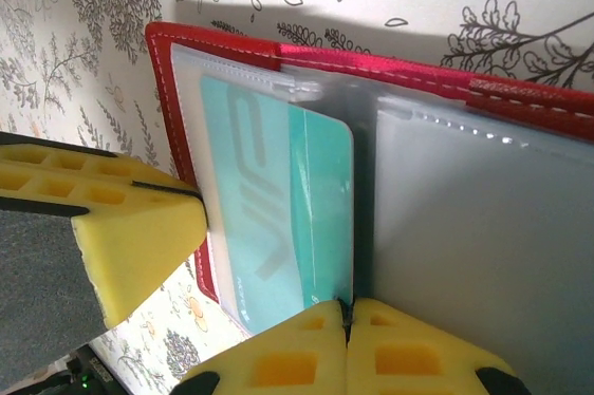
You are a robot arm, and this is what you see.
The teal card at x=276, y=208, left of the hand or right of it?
left
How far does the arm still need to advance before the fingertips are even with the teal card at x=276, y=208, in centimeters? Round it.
2
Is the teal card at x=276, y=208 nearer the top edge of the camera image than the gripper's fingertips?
yes
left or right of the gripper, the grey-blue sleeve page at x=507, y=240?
right
